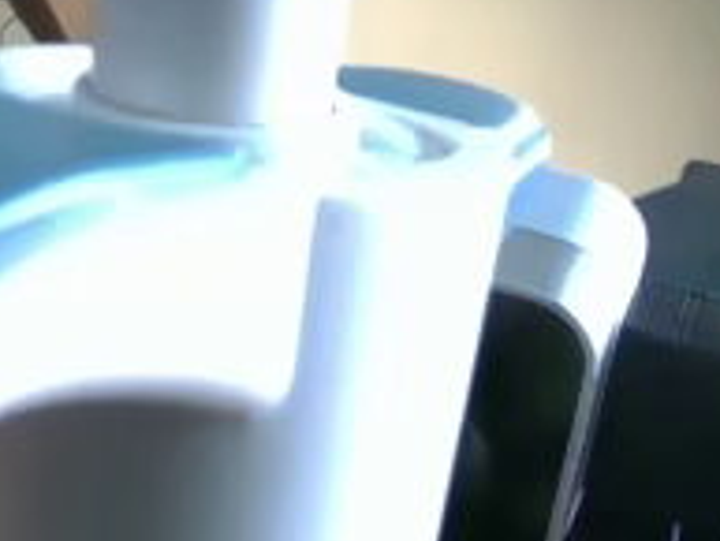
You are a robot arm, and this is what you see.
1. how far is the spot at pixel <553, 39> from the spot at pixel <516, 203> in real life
4.148m
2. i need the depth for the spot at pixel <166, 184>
0.054m
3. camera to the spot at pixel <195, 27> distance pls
0.062m
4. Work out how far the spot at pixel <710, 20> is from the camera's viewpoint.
4.248m
